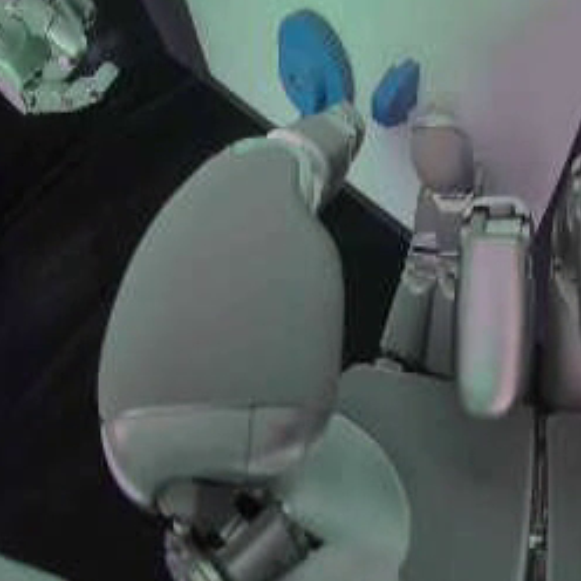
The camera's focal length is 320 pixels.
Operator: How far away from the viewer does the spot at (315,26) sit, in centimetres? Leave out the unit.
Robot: 16
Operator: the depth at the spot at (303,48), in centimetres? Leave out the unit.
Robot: 17
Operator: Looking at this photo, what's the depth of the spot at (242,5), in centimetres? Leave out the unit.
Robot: 22
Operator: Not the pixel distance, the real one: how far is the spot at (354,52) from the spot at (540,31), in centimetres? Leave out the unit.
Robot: 11
